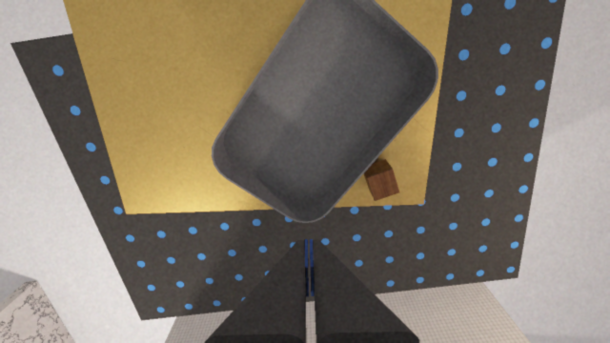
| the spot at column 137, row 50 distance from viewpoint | 0.423 metres |
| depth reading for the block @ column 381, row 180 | 0.457 metres |
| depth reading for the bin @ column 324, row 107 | 0.453 metres |
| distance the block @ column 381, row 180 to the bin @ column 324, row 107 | 0.143 metres |
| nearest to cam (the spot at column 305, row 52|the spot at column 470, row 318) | The spot at column 305, row 52 |
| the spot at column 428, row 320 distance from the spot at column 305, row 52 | 0.628 metres |
